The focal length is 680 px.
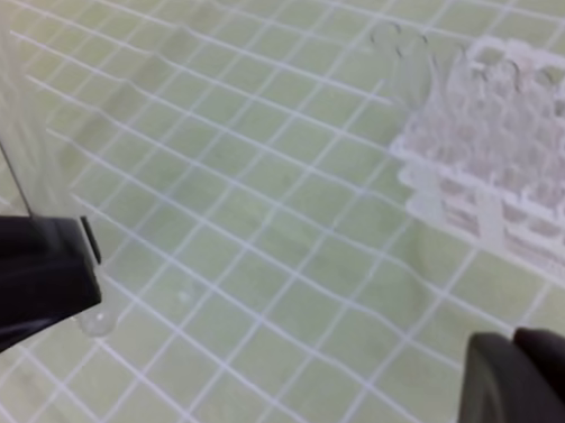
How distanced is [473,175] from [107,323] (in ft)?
0.90

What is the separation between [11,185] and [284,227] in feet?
0.91

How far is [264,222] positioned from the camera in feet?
1.65

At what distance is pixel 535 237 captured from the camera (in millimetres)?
396

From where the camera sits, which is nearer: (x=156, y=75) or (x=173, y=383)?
(x=173, y=383)

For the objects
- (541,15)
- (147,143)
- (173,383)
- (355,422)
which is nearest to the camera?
(355,422)

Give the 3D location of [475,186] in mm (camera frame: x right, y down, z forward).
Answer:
(108, -14, 390)

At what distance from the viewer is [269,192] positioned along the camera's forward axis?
51.9cm

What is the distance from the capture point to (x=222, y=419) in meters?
0.42

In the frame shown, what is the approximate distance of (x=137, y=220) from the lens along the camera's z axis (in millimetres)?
541

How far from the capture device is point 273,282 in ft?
1.54

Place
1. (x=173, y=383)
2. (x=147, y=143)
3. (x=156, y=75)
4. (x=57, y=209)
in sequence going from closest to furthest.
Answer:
(x=57, y=209), (x=173, y=383), (x=147, y=143), (x=156, y=75)

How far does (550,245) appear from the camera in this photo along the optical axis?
15.39 inches

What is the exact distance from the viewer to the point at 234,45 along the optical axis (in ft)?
2.08

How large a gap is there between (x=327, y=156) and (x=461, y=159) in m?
0.14

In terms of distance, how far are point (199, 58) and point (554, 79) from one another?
32.5 centimetres

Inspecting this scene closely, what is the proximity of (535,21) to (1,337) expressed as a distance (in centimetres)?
46.5

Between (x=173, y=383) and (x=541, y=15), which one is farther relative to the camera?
(x=541, y=15)

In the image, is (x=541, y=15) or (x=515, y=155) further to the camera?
(x=541, y=15)

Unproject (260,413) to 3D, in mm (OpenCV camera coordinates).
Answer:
(-14, 124, 415)

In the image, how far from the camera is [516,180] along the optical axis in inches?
15.17

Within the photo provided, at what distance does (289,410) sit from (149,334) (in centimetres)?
12.0

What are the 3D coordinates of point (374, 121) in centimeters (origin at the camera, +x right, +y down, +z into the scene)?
(7.0, -6.8, 52.9)
